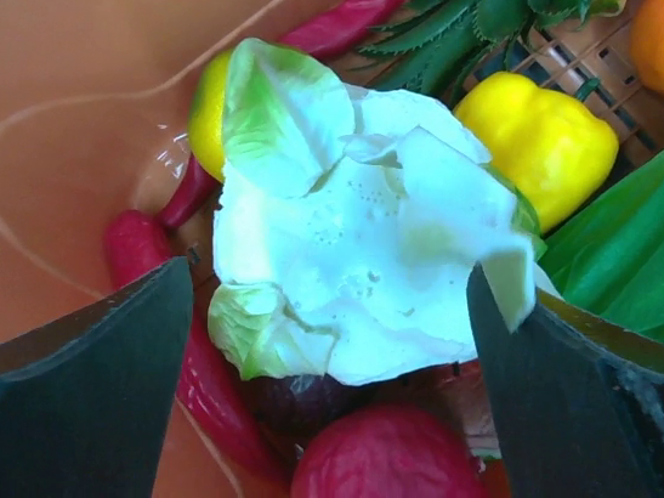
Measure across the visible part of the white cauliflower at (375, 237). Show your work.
Real size ≈ 9.9 cm
Edge pixels: (367, 384), (383, 92)
Apparent size = √((383 − 367)² + (384 − 92)²) = 292 px
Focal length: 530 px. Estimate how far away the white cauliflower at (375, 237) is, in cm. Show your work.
Distance = focal length × real size / apparent size = 530 × 9.9 / 292 = 18.0 cm
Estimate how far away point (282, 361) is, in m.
0.177
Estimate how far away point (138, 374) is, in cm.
10.9
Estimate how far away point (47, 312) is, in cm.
19.7
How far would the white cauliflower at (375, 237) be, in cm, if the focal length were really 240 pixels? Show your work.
Distance = focal length × real size / apparent size = 240 × 9.9 / 292 = 8.1 cm
